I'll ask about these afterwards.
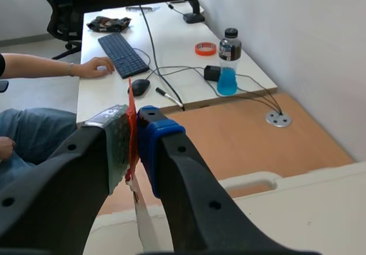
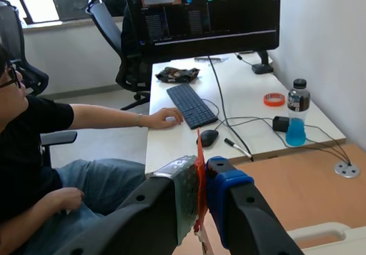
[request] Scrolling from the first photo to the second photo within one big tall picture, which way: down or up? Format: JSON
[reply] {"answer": "up"}
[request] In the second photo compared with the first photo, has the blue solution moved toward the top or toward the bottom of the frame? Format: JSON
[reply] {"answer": "toward the bottom"}
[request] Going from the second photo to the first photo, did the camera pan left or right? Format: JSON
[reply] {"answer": "right"}
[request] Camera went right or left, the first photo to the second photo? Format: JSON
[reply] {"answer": "left"}
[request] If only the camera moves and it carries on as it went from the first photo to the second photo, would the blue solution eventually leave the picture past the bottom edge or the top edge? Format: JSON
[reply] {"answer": "the bottom edge"}
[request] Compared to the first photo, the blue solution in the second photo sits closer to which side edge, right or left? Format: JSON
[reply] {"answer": "right"}
